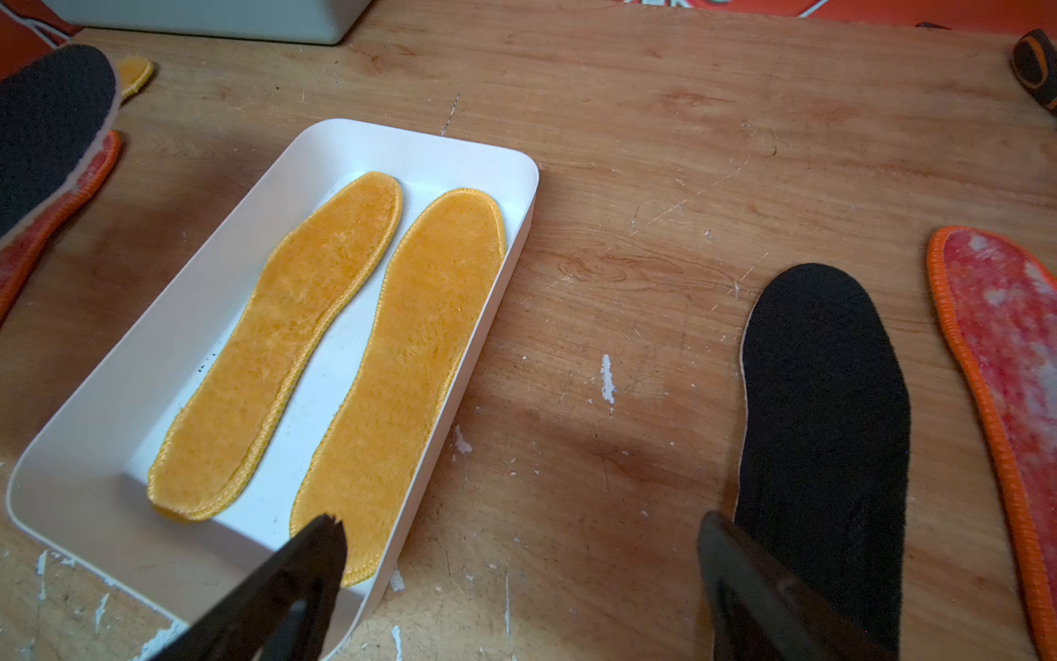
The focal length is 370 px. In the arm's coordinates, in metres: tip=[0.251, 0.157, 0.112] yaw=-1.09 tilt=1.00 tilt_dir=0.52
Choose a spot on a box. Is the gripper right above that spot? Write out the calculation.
Box: pixel (516, 240)
Where the gripper would land: (532, 546)
Offset right in the picture ~ -0.006 m
Offset up in the picture ~ 0.150 m
Picture right, in the arm's axes = (cos(yaw), sin(yaw)) = (cos(-1.09), sin(-1.09)) = (0.462, -0.887)
Picture up, in the arm's axes = (-sin(yaw), cos(yaw)) = (0.887, 0.462)
Move = offset right * picture right + offset up * picture up = -0.006 * (0.462, -0.887) + 0.150 * (0.887, 0.462) = (0.130, 0.075) m
Target = tip + move = (0.251, 0.157) + (0.130, 0.075) = (0.381, 0.232) m
Length of the move = sqrt(0.130**2 + 0.075**2) = 0.150 m
Lined up (within 0.02 m)? 0.150 >= 0.02, so no
